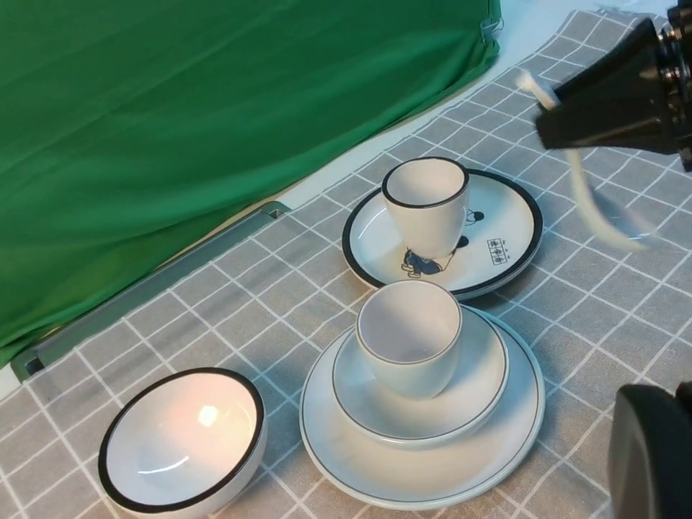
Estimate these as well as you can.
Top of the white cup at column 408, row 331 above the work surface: 3.4 in.
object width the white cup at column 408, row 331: 2.6 in.
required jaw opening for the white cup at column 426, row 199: 2.7 in.
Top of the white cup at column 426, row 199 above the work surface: 3.2 in.
